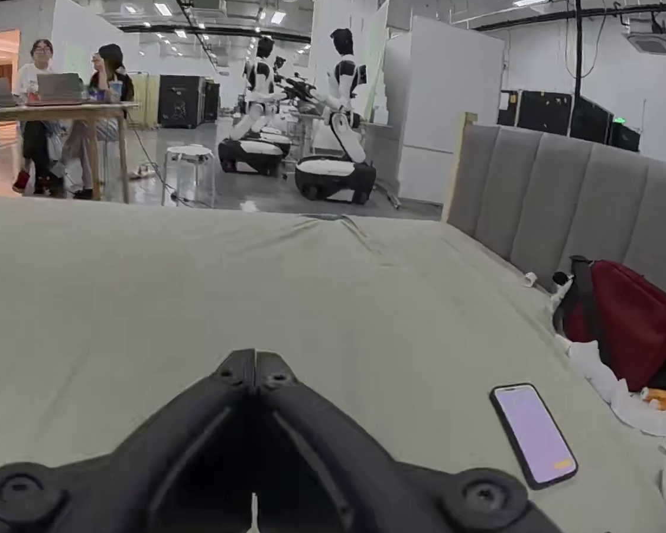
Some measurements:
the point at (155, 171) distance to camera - 2865 mm
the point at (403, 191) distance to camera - 3062 mm
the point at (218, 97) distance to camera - 6534 mm
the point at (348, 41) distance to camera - 2437 mm
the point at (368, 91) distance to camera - 3000 mm
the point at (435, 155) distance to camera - 2937 mm
